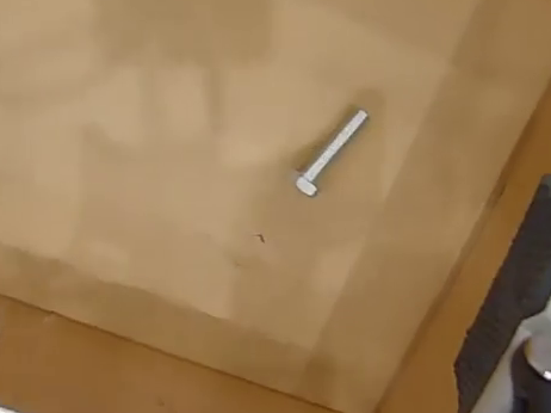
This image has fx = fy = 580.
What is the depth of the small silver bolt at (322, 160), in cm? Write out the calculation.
Physical size ≈ 4.1 cm
Edge pixels: (301, 193), (359, 108)
Size in pixels = sqrt((359 - 301)^2 + (193 - 108)^2) = 103 px
Distance = focal length * physical size / size in pixels = 580 * 4.1 / 103 = 23.1 cm
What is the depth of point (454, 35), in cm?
22.0
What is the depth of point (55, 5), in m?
0.220
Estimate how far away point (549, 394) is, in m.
0.075
